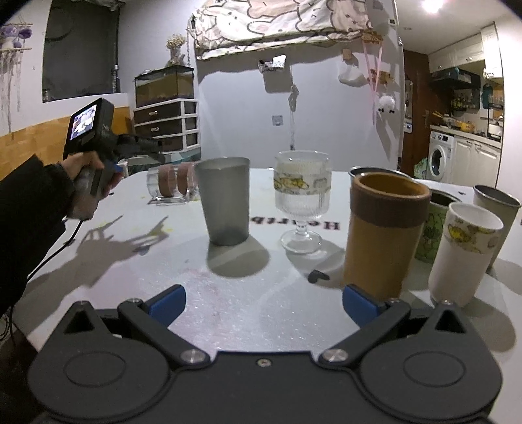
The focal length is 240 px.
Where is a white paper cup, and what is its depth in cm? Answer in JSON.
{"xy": [472, 233], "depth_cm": 14.9}
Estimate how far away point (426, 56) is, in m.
2.074
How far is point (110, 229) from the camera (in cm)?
39.1
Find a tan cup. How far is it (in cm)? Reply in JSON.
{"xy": [388, 205], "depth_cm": 16.2}
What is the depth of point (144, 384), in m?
0.042
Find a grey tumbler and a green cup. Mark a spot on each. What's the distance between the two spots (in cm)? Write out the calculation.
Grey tumbler: pixel (223, 178), depth ≈ 28.2 cm
Green cup: pixel (426, 250), depth ≈ 26.3 cm
Difference across the image ≈ 27.1 cm
Depth difference = 28.2 - 26.3 = 1.9 cm
Straight-line distance = √(difference across the image² + depth difference²) = √(27.1² + 1.9²) = 27.2 cm
